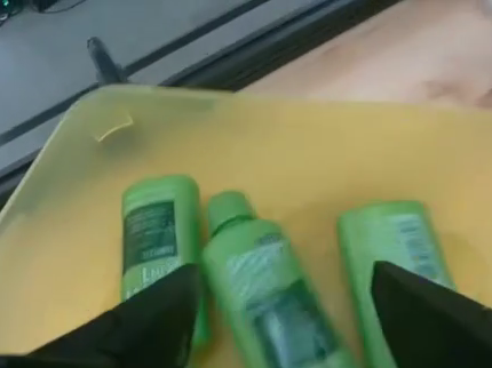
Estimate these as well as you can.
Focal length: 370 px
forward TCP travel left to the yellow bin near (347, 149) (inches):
4
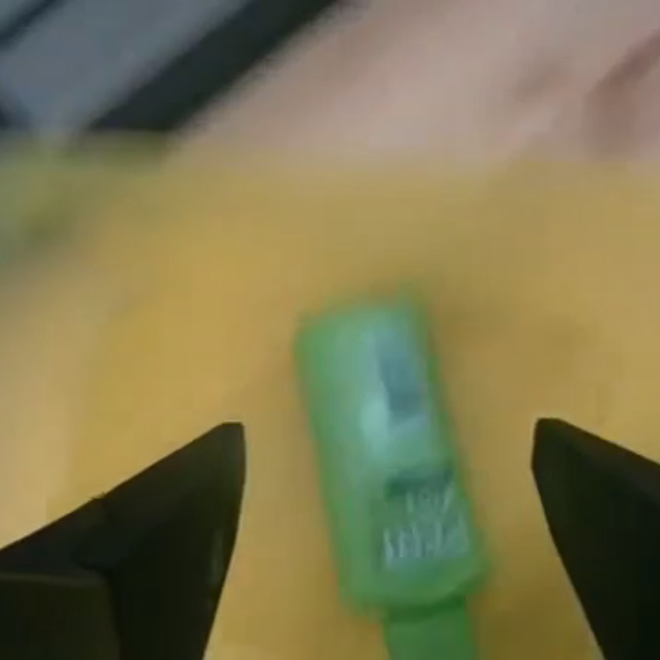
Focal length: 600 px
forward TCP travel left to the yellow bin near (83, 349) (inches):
4
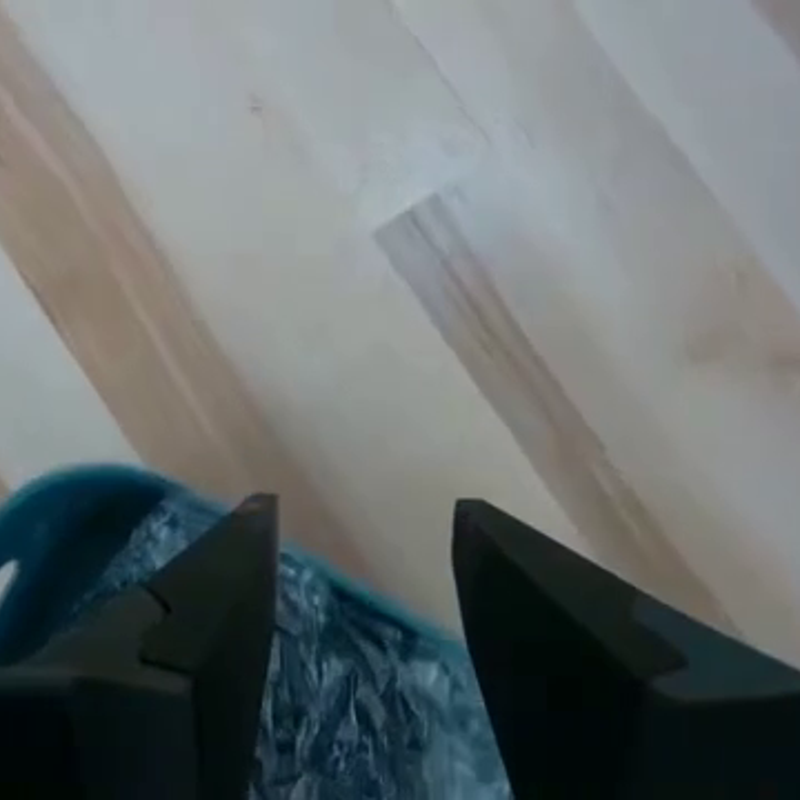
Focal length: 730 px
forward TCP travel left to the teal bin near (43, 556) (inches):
2
